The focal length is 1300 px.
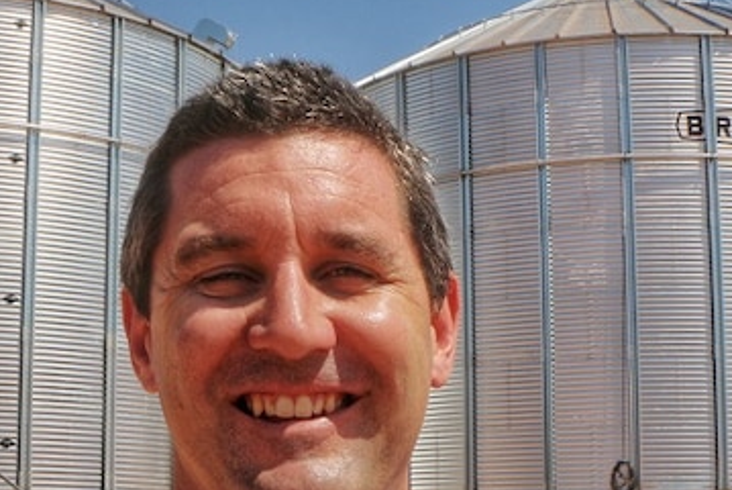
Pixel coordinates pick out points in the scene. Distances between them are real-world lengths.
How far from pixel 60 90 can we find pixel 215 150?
24159mm

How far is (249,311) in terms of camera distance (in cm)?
229

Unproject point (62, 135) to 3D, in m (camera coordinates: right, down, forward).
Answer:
(-5.97, -2.15, 25.48)

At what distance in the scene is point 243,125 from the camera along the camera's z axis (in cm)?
247

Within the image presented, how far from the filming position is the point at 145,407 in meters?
25.8

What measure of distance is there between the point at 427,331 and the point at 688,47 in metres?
26.8

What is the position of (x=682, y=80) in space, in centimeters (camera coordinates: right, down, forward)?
(647, -334, 2808)

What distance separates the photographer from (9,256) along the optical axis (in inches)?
966

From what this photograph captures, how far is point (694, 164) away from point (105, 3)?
12827 mm

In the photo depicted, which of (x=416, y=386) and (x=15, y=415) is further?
(x=15, y=415)

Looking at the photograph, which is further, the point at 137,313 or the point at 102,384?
the point at 102,384

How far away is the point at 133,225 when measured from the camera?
8.65ft

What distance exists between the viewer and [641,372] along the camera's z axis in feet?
87.3

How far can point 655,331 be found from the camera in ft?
87.6

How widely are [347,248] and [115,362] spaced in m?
23.5

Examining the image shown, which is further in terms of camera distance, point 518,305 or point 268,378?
point 518,305

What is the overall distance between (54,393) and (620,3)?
50.3ft

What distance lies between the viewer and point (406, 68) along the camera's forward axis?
3020cm

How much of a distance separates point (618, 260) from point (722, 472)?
470cm

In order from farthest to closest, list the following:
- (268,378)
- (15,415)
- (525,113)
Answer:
(525,113) > (15,415) > (268,378)

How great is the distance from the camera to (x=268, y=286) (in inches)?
91.9

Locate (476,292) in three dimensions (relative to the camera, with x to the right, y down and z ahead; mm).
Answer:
(2305, 1034, 27955)

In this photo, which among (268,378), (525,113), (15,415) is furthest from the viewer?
(525,113)
